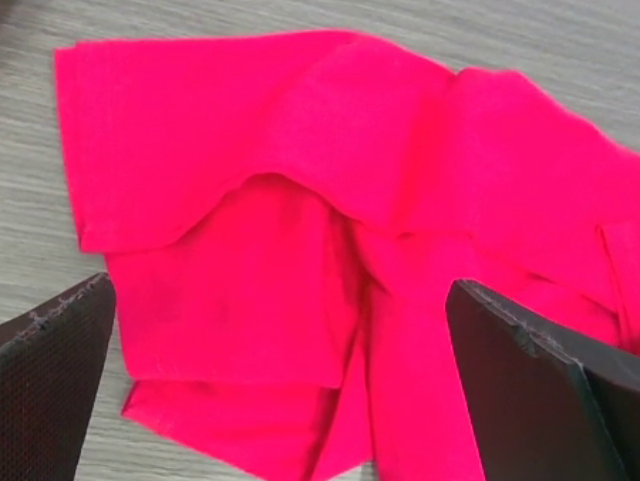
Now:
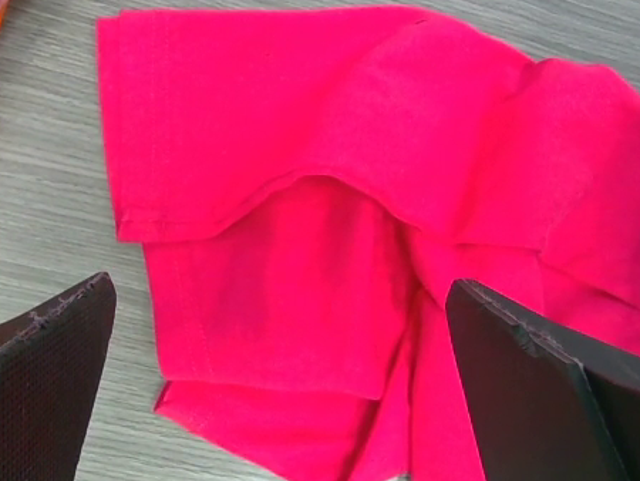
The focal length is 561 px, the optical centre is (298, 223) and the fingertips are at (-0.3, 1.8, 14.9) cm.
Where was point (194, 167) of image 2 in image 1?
[151, 179]
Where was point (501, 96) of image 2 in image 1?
[427, 102]
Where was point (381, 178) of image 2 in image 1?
[324, 176]
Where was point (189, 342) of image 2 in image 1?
[154, 344]
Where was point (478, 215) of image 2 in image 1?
[415, 206]
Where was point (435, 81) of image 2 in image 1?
[369, 92]
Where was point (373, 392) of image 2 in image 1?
[332, 381]
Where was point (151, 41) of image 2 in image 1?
[106, 68]
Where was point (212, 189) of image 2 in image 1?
[169, 199]
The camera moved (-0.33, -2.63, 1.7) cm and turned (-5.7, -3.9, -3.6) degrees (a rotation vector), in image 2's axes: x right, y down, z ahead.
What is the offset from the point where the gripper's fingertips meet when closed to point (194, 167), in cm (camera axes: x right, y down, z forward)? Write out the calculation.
Match in image 1: (151, 179)
Lens distortion: small
Without the rotation = (151, 179) rotated by (5.7, 3.9, 3.6) degrees = (194, 115)
Disparity in y = 115 − 167 = -52 px
Pixels from centre = 115 − 223 = -108 px
Depth = (focal length × move down − pixels from centre × move ahead) ÷ disparity = (561 × (-2.63) − (-108) × 1.7) ÷ (-52) = (-1475.43 − (-183.6)) ÷ (-52) = -1291.83 ÷ (-52) = 24.8 cm
Right of the camera = (x − centre x) × depth ÷ focal length = (194 − 298) × 24.8 ÷ 561 = -4.6 cm
Down from the camera = (y − centre y) × depth ÷ focal length = (167 − 223) × 24.8 ÷ 561 = -2.5 cm
From the fingertips = (right, down, depth) − fingertips = (-4.6, -2.5, 24.8) − (-0.3, 1.8, 14.9) = (-4.3, -4.3, 9.9) cm
Between the fingers? no
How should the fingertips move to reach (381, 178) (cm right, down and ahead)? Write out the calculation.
Match in image 1: (324, 176)
Lens distortion: small
Without the rotation = (324, 176) rotated by (5.7, 3.9, 3.6) degrees = (368, 122)
Disparity in y = 122 − 178 = -56 px
Pixels from centre = 122 − 223 = -101 px
Depth = (focal length × move down − pixels from centre × move ahead) ÷ disparity = (561 × (-2.63) − (-101) × 1.7) ÷ (-56) = (-1475.43 − (-171.7)) ÷ (-56) = -1303.73 ÷ (-56) = 23.3 cm
Right of the camera = (x − centre x) × depth ÷ focal length = (381 − 298) × 23.3 ÷ 561 = 3.4 cm
Down from the camera = (y − centre y) × depth ÷ focal length = (178 − 223) × 23.3 ÷ 561 = -1.9 cm
From the fingertips = (right, down, depth) − fingertips = (3.4, -1.9, 23.3) − (-0.3, 1.8, 14.9) = (3.7, -3.7, 8.4) cm
Between the fingers? no
